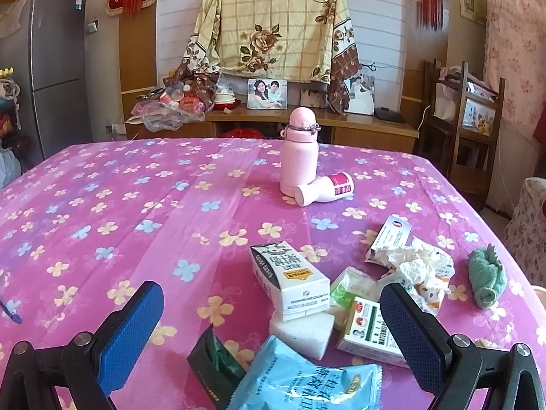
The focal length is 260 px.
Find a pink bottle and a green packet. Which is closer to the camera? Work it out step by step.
Pink bottle: at (297, 155), depth ≈ 45.5 cm
Green packet: at (218, 371), depth ≈ 18.5 cm
Depths: 18.5 < 45.5
Answer: green packet
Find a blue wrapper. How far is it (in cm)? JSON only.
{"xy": [290, 396], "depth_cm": 16.3}
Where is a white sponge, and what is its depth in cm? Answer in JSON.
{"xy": [307, 335], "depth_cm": 21.5}
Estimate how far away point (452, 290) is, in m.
0.290
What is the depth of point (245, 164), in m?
0.643
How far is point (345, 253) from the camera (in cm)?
36.5
